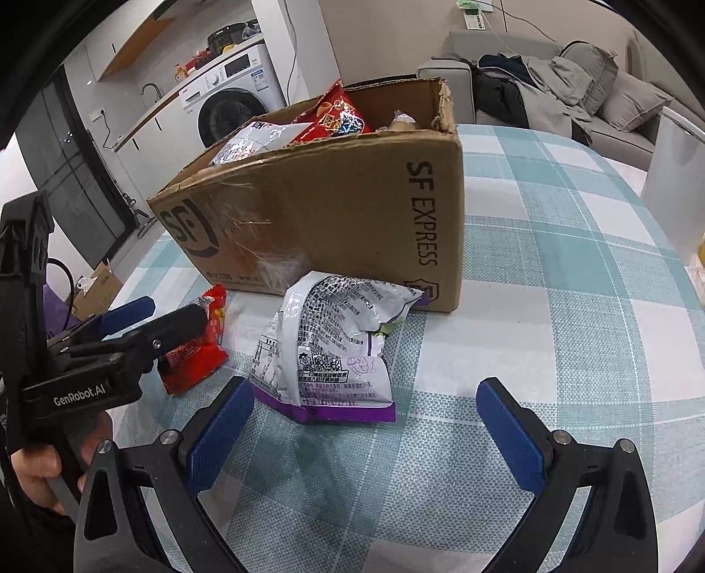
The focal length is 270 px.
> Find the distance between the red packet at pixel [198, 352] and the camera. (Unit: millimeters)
161 mm
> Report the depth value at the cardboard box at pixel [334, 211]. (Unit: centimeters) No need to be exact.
12 cm
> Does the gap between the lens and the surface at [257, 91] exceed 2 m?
no
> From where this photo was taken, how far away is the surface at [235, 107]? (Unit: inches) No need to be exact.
51 in
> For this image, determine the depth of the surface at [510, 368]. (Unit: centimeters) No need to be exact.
13 cm
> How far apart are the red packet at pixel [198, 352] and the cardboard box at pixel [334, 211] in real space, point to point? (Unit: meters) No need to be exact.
0.13 m
